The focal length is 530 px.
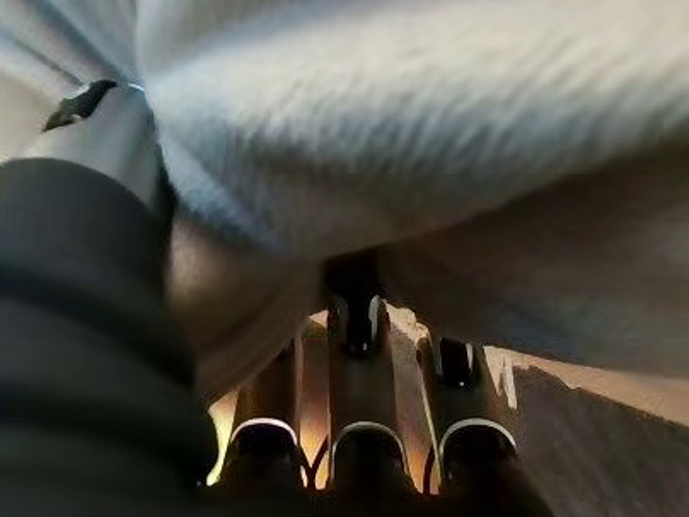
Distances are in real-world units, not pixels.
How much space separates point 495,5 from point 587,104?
13 mm

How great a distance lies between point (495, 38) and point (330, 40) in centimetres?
1.7

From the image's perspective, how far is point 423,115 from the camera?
0.056 metres

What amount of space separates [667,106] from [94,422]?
0.060m

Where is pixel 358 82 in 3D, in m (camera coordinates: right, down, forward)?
(0.001, -0.019, 0.057)

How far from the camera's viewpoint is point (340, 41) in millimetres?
57

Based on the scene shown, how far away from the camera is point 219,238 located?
0.076 metres

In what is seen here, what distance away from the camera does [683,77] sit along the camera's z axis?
51mm

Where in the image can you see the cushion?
[507, 103]

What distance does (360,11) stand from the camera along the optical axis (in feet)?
0.185

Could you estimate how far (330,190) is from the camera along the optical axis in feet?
0.216

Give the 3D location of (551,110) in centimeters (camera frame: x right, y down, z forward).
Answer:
(2.0, -1.5, 5.4)

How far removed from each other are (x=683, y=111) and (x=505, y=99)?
15mm

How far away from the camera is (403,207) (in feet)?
0.215

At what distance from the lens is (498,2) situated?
0.174 feet
